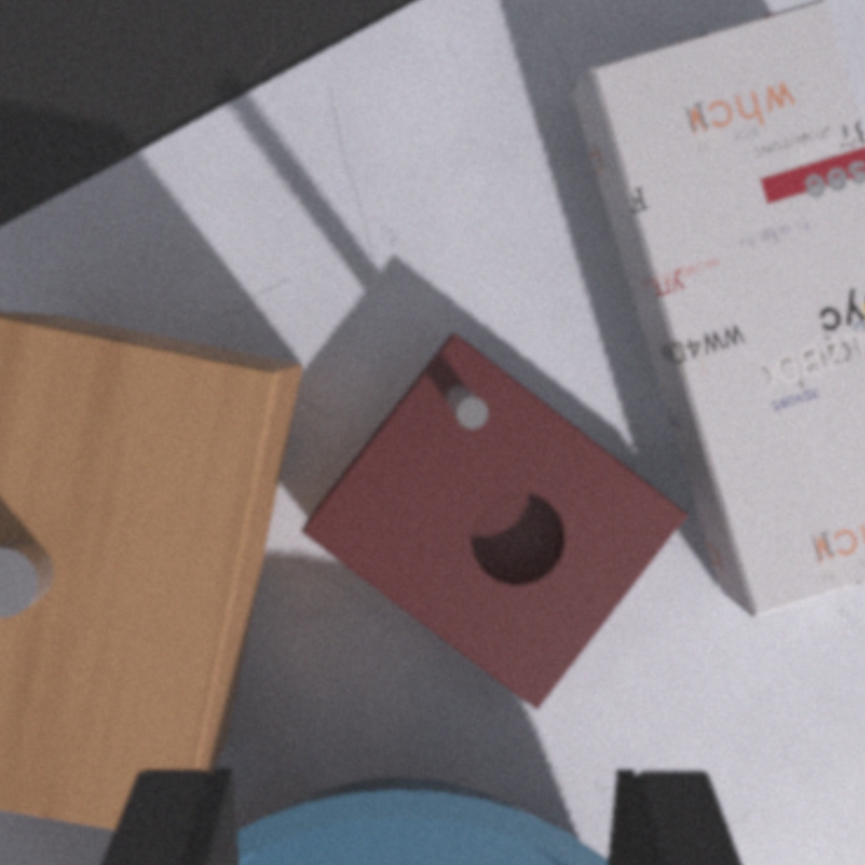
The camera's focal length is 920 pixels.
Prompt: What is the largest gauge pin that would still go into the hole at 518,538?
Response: 0.7 inches

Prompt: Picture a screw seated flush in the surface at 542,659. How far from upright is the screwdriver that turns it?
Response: 0 degrees

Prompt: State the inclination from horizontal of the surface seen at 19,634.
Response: 0 degrees

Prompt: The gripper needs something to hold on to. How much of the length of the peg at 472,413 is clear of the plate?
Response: 1.4 inches

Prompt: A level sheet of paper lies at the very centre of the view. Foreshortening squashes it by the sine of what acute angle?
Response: 84 degrees

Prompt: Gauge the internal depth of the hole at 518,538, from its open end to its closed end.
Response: 0.3 inches

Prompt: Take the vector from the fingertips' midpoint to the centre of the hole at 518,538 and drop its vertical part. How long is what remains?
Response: 0.9 inches

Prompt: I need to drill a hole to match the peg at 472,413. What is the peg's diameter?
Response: 0.2 inches

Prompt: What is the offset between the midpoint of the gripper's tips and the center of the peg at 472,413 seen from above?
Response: 1.5 inches

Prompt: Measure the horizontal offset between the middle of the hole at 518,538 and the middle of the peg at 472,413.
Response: 1.2 inches

